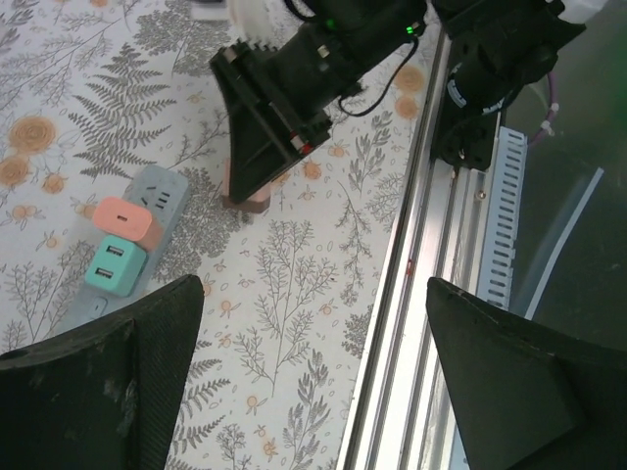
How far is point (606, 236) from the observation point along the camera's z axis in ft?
1.47

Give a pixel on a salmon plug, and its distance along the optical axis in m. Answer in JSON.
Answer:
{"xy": [122, 217], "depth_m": 0.298}

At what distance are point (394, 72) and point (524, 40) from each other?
0.502 ft

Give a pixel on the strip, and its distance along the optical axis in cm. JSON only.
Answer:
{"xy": [160, 196], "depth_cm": 35.0}

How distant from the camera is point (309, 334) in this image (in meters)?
0.37

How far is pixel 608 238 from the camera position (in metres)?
0.45

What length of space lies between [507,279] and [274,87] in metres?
0.32

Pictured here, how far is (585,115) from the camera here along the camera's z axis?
490 millimetres

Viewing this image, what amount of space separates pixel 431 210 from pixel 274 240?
17.6cm

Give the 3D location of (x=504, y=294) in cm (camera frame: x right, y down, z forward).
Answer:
(20.7, 6.2, 40.7)

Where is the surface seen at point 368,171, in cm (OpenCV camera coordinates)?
(6.5, -7.0, 42.0)

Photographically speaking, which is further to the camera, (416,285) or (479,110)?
(479,110)

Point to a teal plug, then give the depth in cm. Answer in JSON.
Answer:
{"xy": [110, 266], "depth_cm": 28.5}

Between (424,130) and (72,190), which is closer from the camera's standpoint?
(72,190)

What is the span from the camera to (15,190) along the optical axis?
35.7 cm

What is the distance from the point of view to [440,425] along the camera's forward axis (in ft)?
1.20

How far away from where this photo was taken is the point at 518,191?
445 mm

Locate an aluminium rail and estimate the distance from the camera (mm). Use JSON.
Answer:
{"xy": [411, 294], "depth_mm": 393}

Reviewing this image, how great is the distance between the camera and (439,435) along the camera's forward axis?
1.188 ft

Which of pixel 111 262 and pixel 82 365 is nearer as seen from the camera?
pixel 82 365

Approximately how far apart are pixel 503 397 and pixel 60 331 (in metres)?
0.33
